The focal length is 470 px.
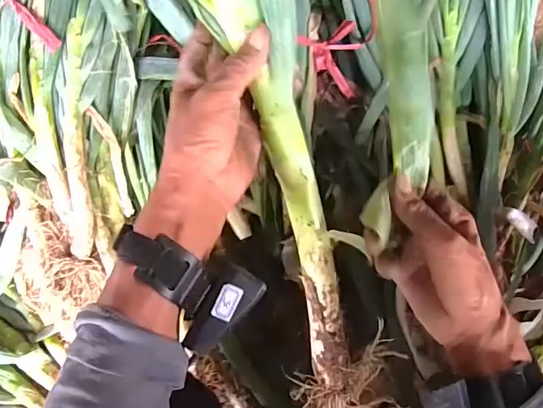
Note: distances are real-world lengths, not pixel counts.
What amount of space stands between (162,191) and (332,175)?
0.513 m

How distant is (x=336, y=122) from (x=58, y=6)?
0.536m

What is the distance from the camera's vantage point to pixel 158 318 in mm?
304

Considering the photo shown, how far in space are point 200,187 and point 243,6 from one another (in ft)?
0.468

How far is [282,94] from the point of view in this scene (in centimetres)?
35.6

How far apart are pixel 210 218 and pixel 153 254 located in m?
0.050

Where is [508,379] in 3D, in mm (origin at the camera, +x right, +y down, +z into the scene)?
(178, 122, 294)

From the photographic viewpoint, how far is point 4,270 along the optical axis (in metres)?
0.717

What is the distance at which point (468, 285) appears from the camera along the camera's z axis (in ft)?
1.024

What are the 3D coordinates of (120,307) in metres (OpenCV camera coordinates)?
(-0.102, 0.067, 0.296)

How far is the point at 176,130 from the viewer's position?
0.325m

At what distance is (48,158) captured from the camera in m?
0.640

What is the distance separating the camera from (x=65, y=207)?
2.074 ft

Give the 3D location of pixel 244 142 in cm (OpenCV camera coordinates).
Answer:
(-2.1, -4.8, 35.9)

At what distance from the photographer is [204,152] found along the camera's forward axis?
0.318 metres

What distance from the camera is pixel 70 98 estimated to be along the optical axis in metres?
0.640
